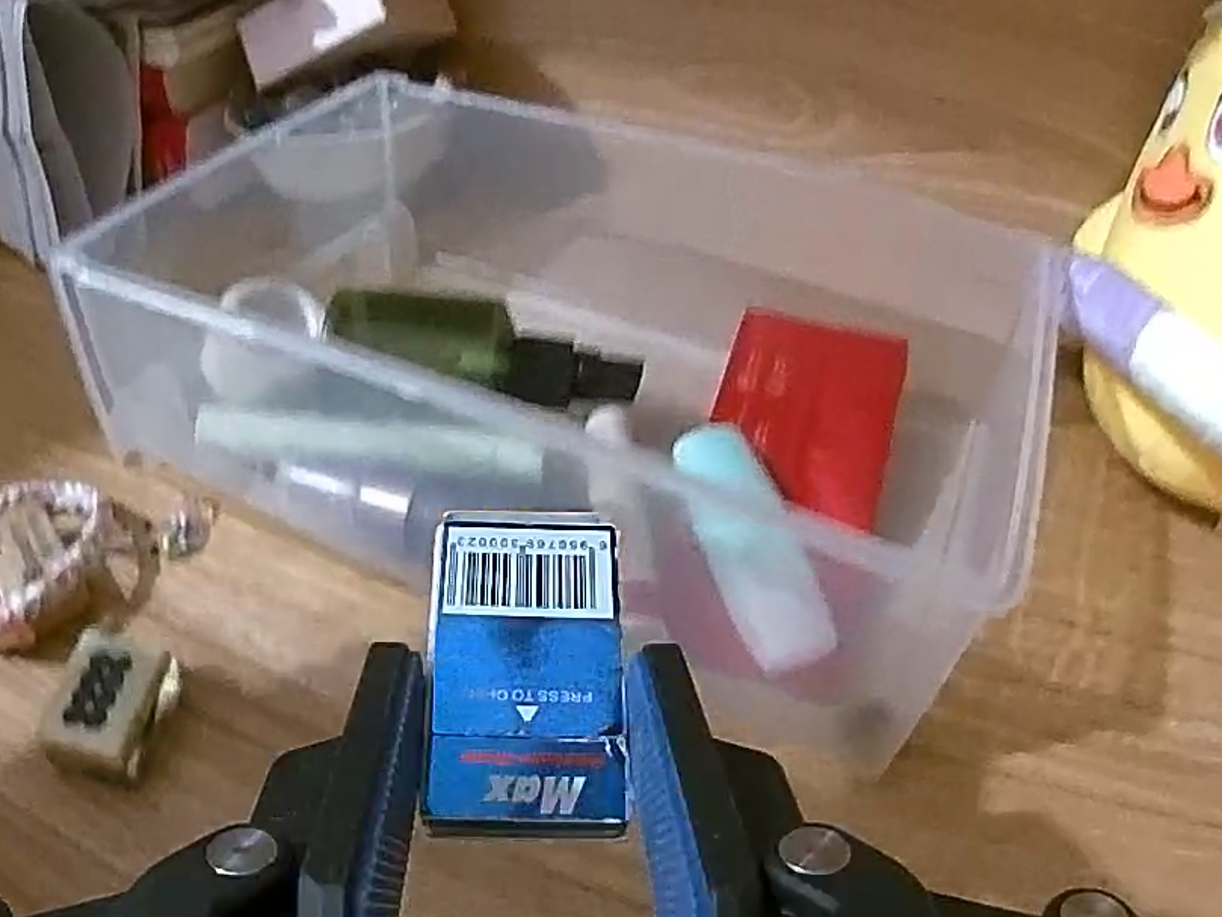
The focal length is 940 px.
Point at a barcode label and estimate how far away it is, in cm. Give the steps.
Location: (527, 574)
Endpoints: (443, 573), (614, 573)
Apparent size = 614 - 443 = 171 px
Real size ≈ 2.5 cm
Depth = focal length · real size / apparent size = 940 · 2.5 / 171 = 13.7 cm
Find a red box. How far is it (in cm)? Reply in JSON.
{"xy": [813, 381], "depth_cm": 27.3}
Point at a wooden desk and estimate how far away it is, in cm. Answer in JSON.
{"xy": [1210, 893], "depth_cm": 16.1}
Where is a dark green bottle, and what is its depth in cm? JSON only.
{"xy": [449, 336], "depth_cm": 27.0}
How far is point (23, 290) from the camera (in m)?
0.382
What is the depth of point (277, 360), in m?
0.215
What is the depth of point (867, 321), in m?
0.299
